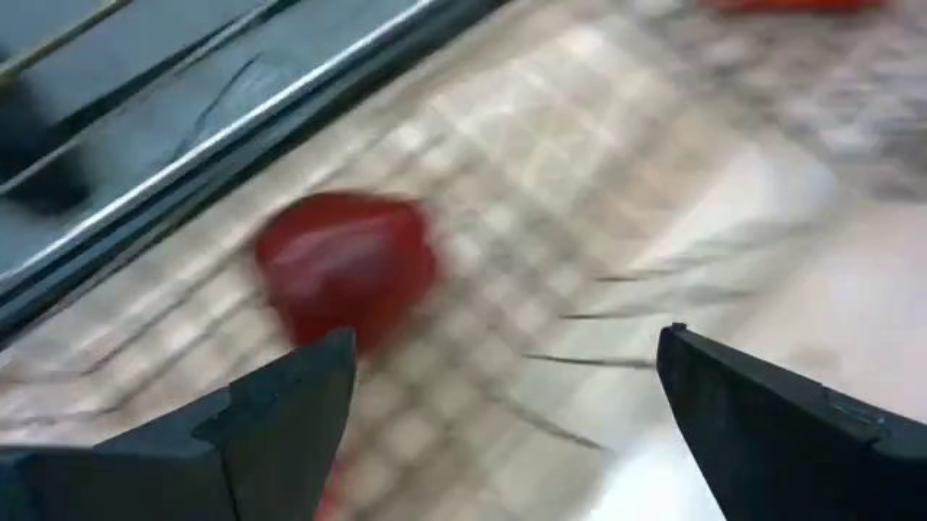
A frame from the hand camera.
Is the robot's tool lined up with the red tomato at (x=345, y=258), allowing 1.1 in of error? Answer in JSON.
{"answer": false}

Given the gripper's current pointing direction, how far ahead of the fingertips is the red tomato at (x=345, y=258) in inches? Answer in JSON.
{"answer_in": 3.3}

